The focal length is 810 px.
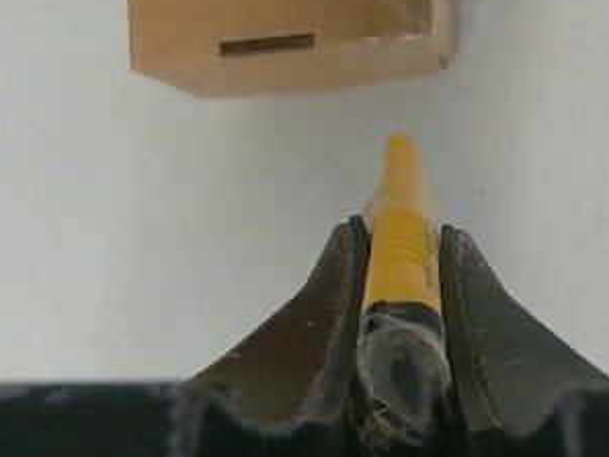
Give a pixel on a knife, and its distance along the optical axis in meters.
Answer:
[402, 234], 0.125 meters

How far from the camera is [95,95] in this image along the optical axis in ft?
1.025

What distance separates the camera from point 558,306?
25.7 centimetres

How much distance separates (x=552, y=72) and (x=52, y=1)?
19.3 centimetres

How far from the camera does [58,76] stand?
0.318 metres

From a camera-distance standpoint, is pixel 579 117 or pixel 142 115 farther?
pixel 142 115

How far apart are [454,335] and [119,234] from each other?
0.232 m

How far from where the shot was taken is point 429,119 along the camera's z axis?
0.884 feet

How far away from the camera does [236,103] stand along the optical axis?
29.3cm

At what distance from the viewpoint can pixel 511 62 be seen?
0.850ft

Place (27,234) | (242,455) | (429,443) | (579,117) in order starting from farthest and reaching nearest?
(27,234), (579,117), (429,443), (242,455)

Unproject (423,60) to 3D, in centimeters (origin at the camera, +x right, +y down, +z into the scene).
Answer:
(3.7, -5.3, 24.6)

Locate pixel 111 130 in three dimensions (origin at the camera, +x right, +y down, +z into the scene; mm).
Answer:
(-71, -37, 310)

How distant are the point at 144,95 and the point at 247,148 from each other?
0.046m

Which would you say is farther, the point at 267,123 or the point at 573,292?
the point at 267,123

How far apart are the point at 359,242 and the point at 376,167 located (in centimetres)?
14.5

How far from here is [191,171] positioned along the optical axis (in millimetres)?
300

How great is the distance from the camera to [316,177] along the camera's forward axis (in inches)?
11.17
